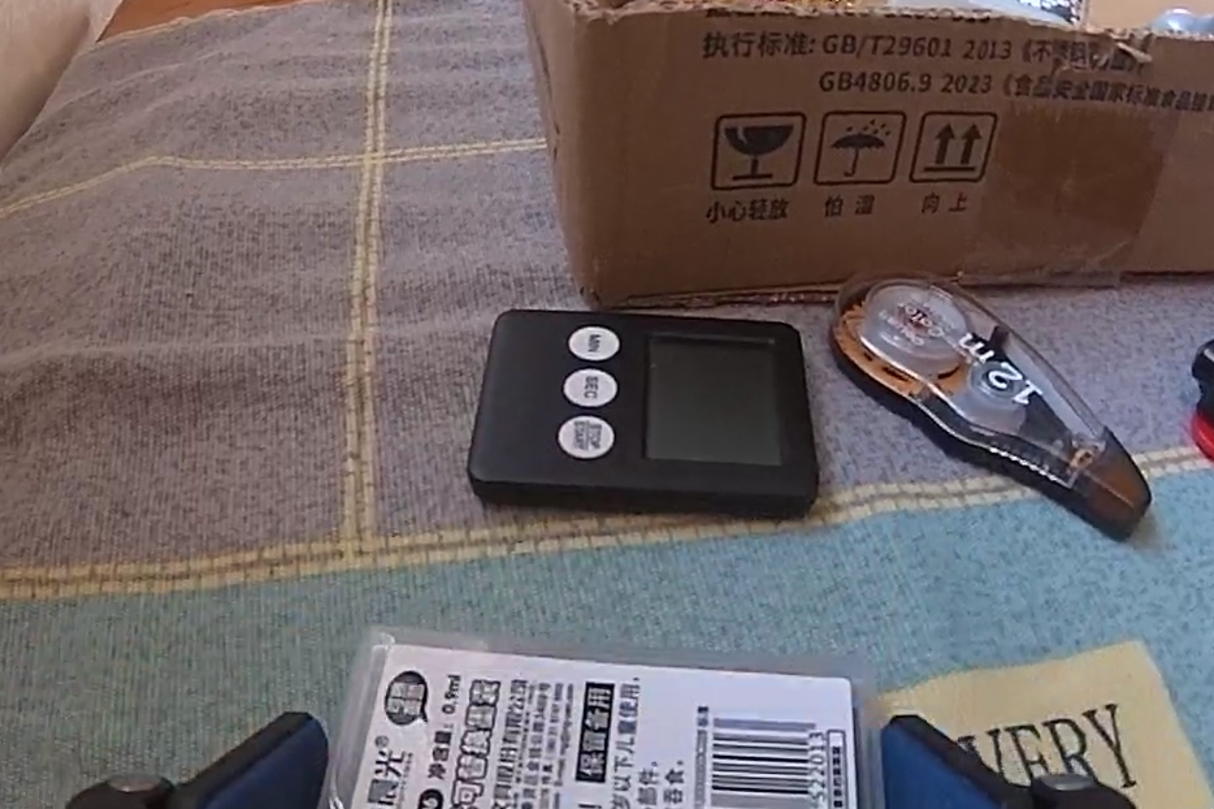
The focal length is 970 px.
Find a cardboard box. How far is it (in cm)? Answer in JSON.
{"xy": [1030, 150], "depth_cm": 20.6}
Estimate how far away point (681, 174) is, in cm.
20.0
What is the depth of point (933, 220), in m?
0.219
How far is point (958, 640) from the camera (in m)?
0.172
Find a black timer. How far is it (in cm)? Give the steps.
Location: (597, 409)
Endpoints: (479, 404), (810, 420)
Apparent span = √((810 − 479)² + (420 − 404)²) = 331 px
True span ≈ 6.8 cm
Distance from the camera = focal length × true span ÷ apparent span = 970 × 6.8 ÷ 331 = 19.9 cm
